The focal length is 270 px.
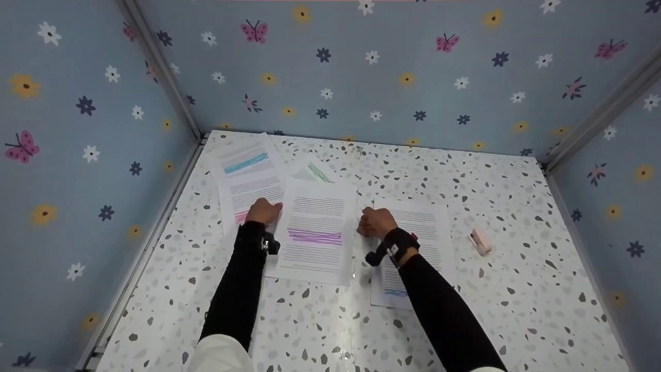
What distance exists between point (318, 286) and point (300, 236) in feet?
0.458

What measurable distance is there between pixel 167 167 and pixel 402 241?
0.723 meters

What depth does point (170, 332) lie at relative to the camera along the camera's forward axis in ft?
1.904

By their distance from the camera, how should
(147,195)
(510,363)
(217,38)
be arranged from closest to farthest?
(510,363) → (217,38) → (147,195)

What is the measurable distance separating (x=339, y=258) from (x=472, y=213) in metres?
0.407

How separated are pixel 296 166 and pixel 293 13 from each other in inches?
15.91

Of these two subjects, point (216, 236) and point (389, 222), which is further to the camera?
point (216, 236)

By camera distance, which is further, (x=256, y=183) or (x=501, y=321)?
(x=256, y=183)

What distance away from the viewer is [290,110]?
2.780ft

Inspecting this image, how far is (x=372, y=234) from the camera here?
721 millimetres

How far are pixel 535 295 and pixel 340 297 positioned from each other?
473mm

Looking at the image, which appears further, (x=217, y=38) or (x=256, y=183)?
(x=256, y=183)

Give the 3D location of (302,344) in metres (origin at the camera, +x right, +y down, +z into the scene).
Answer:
(-0.076, 0.330, 0.578)

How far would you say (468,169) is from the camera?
87.3cm

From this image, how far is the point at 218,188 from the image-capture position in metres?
0.793

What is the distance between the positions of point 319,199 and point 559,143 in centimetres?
77.8

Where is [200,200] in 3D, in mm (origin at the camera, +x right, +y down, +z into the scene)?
(-391, 32, 773)

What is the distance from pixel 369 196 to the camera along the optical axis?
799mm

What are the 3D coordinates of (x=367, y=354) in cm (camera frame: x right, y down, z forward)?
(6.1, 34.6, 57.1)

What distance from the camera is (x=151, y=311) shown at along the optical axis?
0.603 meters

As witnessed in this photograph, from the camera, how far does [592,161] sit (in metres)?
0.785

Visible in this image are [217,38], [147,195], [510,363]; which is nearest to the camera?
[510,363]

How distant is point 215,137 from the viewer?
909mm
